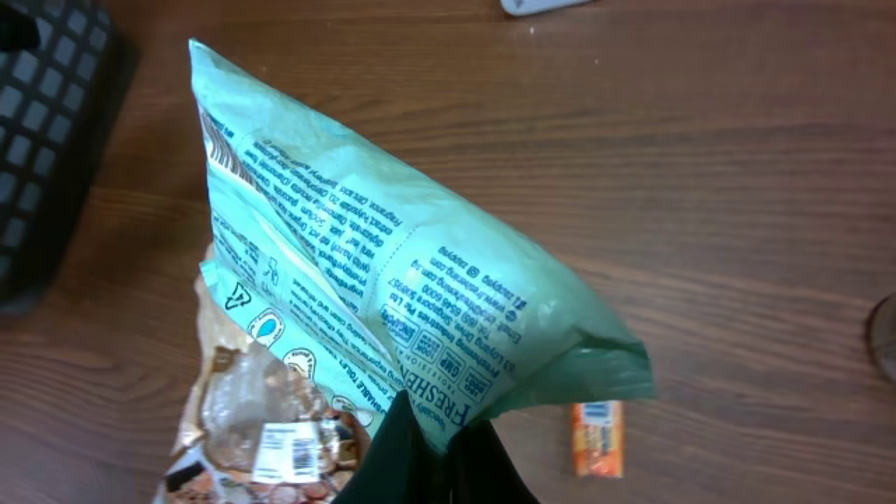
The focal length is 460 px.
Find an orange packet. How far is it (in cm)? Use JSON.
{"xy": [595, 415], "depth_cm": 25.0}
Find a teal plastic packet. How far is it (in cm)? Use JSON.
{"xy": [394, 291], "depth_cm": 8.1}
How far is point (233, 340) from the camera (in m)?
0.369
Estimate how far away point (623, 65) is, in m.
0.360
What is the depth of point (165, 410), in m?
0.387
